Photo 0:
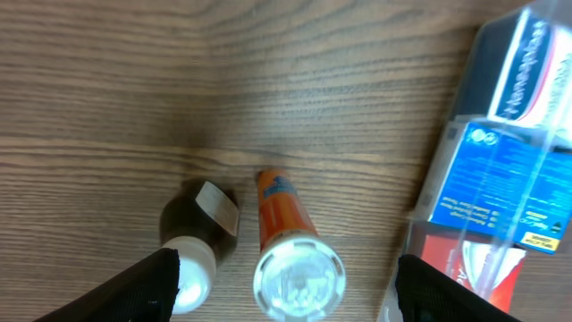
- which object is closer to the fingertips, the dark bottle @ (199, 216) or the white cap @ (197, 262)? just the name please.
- the white cap
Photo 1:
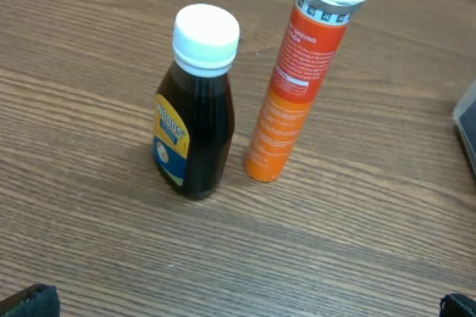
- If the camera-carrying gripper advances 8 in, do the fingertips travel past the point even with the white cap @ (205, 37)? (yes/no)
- yes
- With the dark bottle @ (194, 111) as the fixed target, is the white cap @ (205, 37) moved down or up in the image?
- down
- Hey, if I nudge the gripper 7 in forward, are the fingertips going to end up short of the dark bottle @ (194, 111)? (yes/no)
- no
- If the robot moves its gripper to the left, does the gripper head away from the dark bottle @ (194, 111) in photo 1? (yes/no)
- no
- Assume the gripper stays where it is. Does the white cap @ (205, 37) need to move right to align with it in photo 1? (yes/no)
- yes
